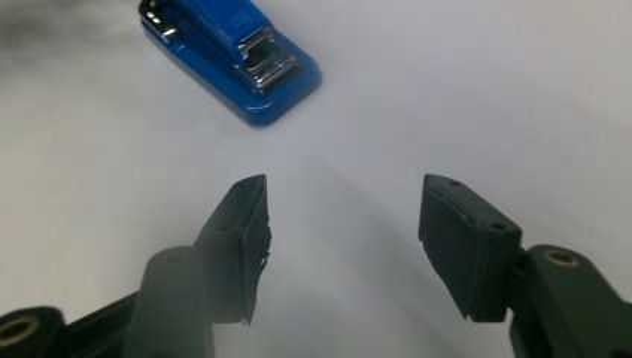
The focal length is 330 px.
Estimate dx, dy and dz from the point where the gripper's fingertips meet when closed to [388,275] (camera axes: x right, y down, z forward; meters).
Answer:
(0.020, 0.031, 0.014)

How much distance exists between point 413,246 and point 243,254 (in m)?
0.082

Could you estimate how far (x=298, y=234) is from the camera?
0.139 meters

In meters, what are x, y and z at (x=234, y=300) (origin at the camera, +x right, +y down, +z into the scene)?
(-0.018, 0.028, 0.073)

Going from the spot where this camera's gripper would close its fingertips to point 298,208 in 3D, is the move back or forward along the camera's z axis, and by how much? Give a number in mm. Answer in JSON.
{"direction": "forward", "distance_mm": 32}

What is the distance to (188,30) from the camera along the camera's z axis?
0.187 meters

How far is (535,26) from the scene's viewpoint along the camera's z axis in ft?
0.588

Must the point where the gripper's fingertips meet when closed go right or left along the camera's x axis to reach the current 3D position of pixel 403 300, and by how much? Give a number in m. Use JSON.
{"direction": "right", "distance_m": 0.024}

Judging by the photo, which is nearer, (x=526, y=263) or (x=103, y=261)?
(x=526, y=263)

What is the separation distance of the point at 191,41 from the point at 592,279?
0.201 m

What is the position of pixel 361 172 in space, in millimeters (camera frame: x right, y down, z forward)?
(21, -3, 149)

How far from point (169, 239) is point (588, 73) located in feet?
0.713

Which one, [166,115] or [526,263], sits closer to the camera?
[526,263]

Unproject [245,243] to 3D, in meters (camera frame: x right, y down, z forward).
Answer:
(-0.016, 0.015, 0.072)

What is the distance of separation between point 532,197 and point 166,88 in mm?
196

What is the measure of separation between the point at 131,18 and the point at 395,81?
0.191m

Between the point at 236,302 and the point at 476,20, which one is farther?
the point at 476,20

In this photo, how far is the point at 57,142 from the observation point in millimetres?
180

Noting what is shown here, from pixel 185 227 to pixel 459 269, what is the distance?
116 mm

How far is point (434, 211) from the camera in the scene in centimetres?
8.9

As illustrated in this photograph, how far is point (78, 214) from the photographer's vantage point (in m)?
0.156

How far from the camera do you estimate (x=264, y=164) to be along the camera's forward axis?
0.516 ft

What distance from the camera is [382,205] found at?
141 millimetres

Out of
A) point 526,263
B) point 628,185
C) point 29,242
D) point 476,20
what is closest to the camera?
point 526,263

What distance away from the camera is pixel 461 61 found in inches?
6.82

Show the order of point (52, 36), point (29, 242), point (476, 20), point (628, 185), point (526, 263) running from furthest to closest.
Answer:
1. point (52, 36)
2. point (476, 20)
3. point (29, 242)
4. point (628, 185)
5. point (526, 263)

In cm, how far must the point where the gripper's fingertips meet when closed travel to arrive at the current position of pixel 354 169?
4.1
